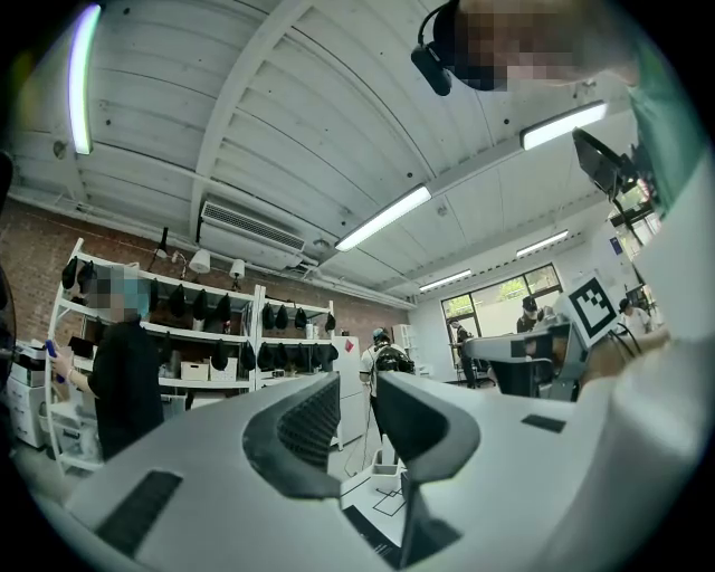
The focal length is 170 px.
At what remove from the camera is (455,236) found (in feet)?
8.95

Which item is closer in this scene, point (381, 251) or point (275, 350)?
point (275, 350)

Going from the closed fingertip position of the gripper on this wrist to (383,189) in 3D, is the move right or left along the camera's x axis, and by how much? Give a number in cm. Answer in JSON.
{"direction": "right", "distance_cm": 30.9}

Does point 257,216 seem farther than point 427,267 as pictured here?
No

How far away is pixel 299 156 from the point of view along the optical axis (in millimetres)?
1360

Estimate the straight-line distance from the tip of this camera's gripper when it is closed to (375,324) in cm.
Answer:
432.5

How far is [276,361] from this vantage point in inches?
64.20

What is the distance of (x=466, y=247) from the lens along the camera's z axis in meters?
3.06

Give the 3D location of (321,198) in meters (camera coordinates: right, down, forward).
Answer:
(-0.432, -1.084, 1.869)

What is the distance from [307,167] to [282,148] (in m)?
0.32

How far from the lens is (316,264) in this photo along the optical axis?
113.32 inches

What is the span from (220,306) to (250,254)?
1052 mm

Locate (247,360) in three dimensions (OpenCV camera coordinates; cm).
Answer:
(-103.7, 68.8, 136.2)

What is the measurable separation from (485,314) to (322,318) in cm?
466.6

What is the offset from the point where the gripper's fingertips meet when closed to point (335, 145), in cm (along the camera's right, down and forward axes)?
(-20.8, -139.6, 119.4)

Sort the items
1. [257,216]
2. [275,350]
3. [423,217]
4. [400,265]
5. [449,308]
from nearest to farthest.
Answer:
1. [275,350]
2. [257,216]
3. [423,217]
4. [400,265]
5. [449,308]

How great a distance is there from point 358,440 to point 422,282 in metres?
3.81

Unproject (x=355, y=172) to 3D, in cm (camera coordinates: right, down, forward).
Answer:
(-1.3, -123.7, 159.7)

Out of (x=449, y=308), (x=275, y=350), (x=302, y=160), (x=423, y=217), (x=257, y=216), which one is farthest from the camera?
(x=449, y=308)

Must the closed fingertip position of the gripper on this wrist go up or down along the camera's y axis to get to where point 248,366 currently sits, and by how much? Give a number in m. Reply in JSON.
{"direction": "down", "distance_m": 0.704}

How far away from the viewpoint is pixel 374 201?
1985 mm

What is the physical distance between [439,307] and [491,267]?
192.3 centimetres

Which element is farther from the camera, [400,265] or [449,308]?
[449,308]

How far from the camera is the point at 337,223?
2.31 m

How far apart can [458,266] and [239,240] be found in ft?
14.38

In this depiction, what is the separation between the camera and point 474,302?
14.754 feet

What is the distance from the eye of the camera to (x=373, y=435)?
2.15 meters
